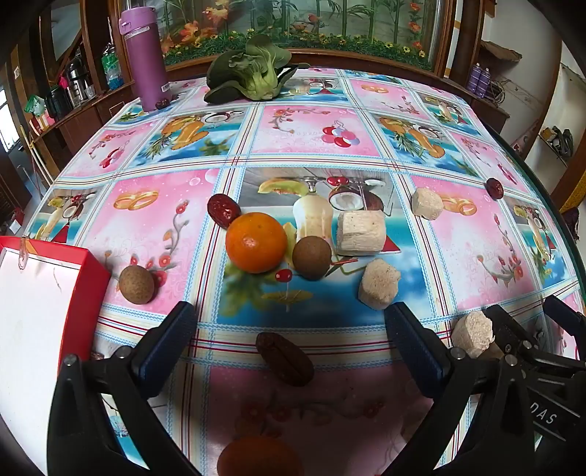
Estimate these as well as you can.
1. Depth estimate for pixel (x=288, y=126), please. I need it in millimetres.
228mm.
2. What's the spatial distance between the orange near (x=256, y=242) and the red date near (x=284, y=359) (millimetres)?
56mm.
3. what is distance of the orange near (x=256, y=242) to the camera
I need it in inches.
4.3in.
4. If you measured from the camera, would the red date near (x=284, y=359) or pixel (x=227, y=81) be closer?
The red date near (x=284, y=359).
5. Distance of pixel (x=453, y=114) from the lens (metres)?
0.311m.
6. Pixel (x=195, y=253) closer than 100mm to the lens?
No.
